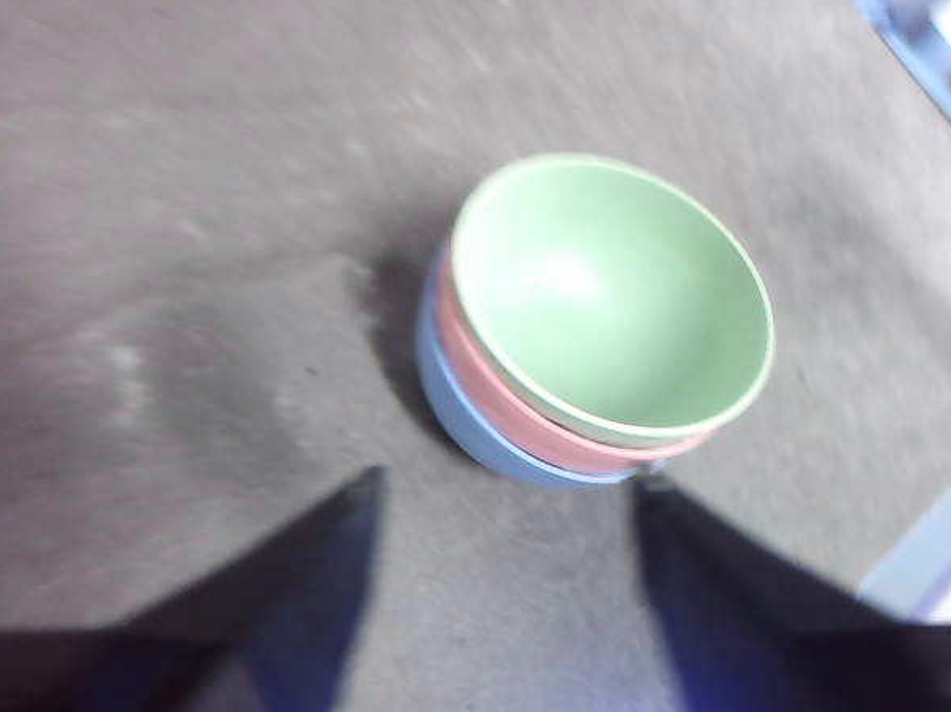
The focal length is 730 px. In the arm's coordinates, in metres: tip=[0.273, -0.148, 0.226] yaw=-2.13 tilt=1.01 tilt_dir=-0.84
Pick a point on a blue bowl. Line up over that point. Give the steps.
Blue bowl: at (465, 424)
Going straight down, the gripper lands at: (297, 682)
Gap right in the picture ≈ 0.046 m
Gap up in the picture ≈ 0.097 m
Picture right, in the arm's axes = (cos(yaw), sin(yaw)) = (cos(-2.13), sin(-2.13)) = (-0.531, -0.848)
Picture up, in the arm's axes = (-sin(yaw), cos(yaw)) = (0.848, -0.531)
Move = gap right × picture right + gap up × picture up = 0.046 × (-0.531, -0.848) + 0.097 × (0.848, -0.531) = (0.058, -0.091) m
New position = tip + move = (0.273, -0.148) + (0.058, -0.091) = (0.331, -0.239) m
Length of the move = √(0.058² + (-0.091)²) = 0.108 m
Already lined up (within 0.02 m)? 0.108 ≥ 0.02, so no
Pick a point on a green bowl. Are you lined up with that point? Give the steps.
Green bowl: at (615, 303)
Going straight down, the gripper lands at: (297, 682)
Gap right in the picture ≈ 0.137 m
Gap up in the picture ≈ 0.197 m
Picture right, in the arm's axes = (cos(yaw), sin(yaw)) = (cos(-2.13), sin(-2.13)) = (-0.531, -0.848)
Picture up, in the arm's axes = (-sin(yaw), cos(yaw)) = (0.848, -0.531)
Move = gap right × picture right + gap up × picture up = 0.137 × (-0.531, -0.848) + 0.197 × (0.848, -0.531) = (0.094, -0.221) m
New position = tip + move = (0.273, -0.148) + (0.094, -0.221) = (0.367, -0.369) m
Length of the move = √(0.094² + (-0.221)²) = 0.240 m
Lined up (within 0.02 m)? 0.240 ≥ 0.02, so no
